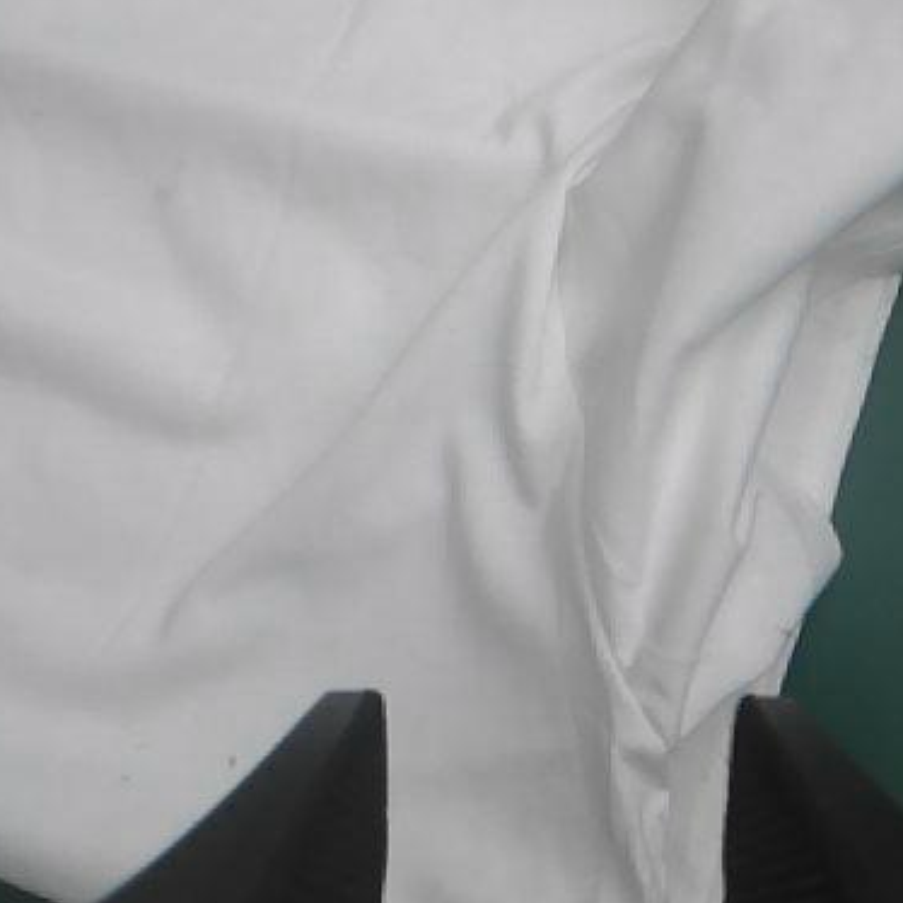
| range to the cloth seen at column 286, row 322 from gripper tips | 21.3 centimeters |
